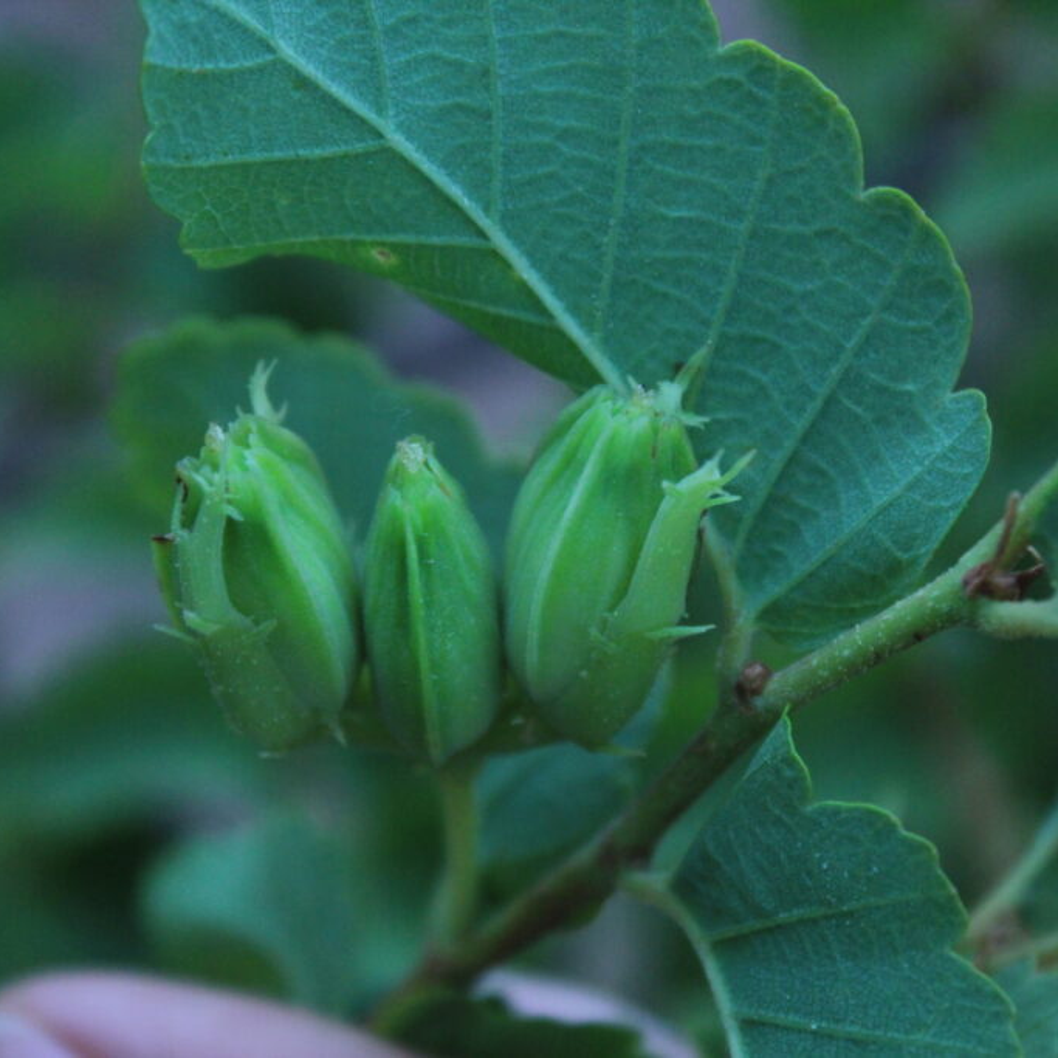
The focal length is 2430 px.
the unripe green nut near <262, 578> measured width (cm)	0.7
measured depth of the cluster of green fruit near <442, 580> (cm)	8.8
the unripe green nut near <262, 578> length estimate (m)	0.014
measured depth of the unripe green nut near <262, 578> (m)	0.088
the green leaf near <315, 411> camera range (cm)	11.1
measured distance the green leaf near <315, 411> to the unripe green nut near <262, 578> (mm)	24
